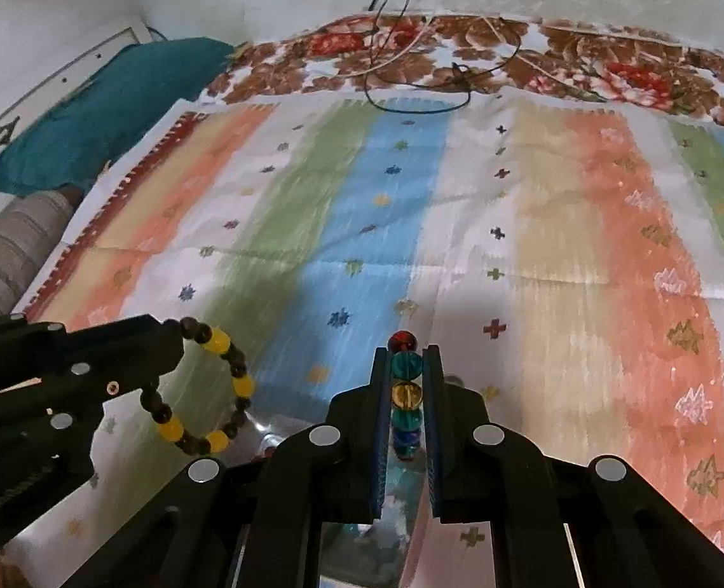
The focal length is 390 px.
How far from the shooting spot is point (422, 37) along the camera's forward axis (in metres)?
0.743

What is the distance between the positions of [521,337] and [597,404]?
0.283ft

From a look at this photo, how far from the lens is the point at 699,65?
510 mm

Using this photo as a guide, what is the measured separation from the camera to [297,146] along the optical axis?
1.874ft

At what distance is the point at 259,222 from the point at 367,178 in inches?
5.80

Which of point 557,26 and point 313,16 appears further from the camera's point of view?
point 313,16

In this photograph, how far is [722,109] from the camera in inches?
17.95

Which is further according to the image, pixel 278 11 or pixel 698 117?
pixel 278 11

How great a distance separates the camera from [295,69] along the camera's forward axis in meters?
0.771

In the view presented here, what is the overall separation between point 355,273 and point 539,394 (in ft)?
0.683

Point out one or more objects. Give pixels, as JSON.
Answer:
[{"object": "multicoloured bead bracelet", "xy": [405, 393]}]

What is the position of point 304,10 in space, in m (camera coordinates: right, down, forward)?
(-0.175, -0.726, 0.817)

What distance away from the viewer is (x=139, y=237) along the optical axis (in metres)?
0.505

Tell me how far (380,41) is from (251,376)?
79.8 cm

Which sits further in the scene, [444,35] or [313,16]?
[313,16]

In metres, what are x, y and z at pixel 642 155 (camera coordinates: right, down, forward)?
(0.403, -0.198, 0.434)

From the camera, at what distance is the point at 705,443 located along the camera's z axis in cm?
20.6

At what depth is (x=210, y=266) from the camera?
1.427 ft
